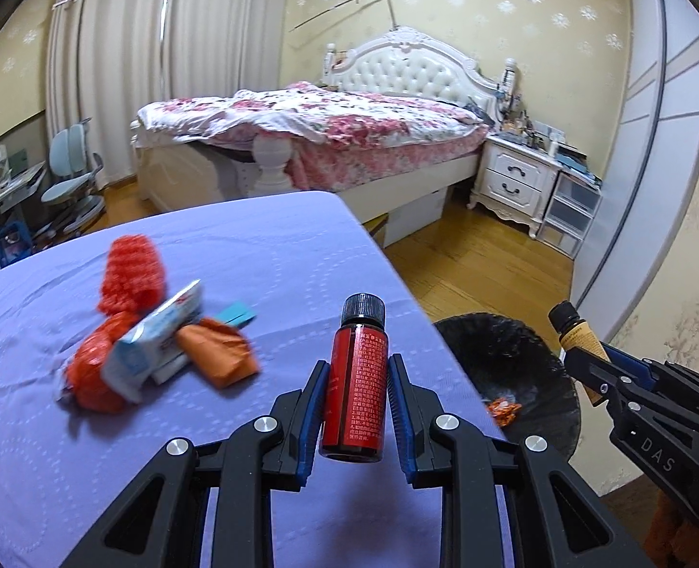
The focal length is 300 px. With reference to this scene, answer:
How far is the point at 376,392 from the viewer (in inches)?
3.98

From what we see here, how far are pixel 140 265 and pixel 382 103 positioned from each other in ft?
5.605

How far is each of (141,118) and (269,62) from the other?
1907mm

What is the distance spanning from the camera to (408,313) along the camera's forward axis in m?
0.231

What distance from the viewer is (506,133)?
1.673 m

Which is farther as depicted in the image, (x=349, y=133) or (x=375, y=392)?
(x=349, y=133)

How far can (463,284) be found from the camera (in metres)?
1.256

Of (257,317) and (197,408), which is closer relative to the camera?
(197,408)

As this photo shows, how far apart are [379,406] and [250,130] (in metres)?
0.647

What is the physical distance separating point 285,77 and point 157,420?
3648 millimetres

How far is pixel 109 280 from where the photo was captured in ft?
0.607

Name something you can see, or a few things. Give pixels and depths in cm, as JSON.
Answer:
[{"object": "purple table", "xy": [267, 260], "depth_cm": 27.8}, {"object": "red bottle", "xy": [355, 385], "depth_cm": 10.0}]

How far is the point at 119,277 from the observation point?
7.38 inches

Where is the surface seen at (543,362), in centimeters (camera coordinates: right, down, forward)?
(29.4, 11.7, 36.7)

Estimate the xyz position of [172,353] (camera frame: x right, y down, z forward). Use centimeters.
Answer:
(-12.0, 4.6, 17.1)

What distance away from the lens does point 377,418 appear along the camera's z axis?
0.097 meters

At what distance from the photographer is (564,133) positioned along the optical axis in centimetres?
151.6

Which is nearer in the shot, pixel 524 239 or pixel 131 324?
pixel 131 324
